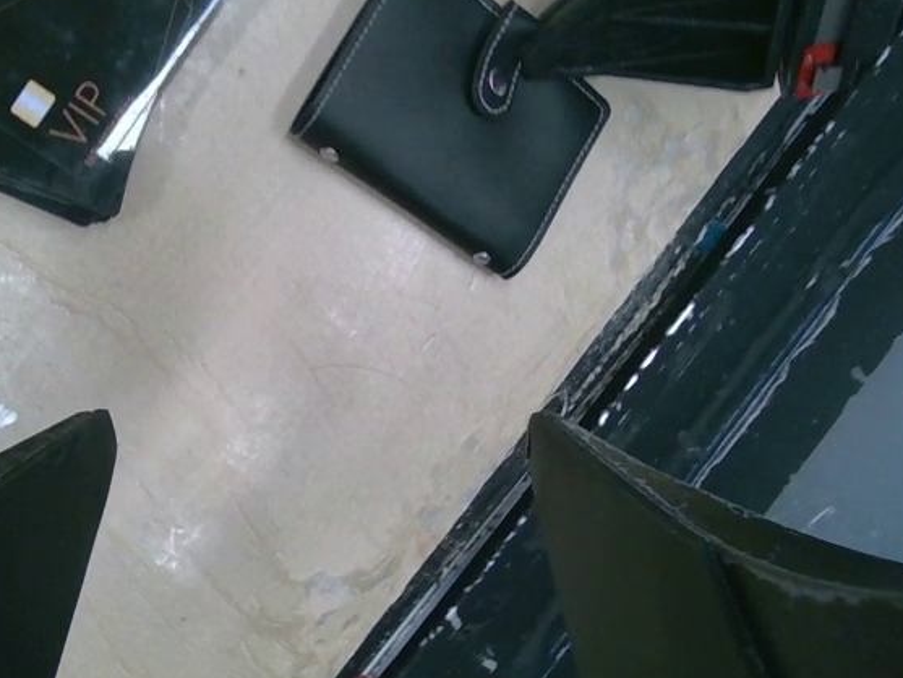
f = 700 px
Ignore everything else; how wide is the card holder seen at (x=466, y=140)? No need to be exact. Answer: I'd say 10 centimetres.
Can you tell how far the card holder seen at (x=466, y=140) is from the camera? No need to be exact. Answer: 26 centimetres.
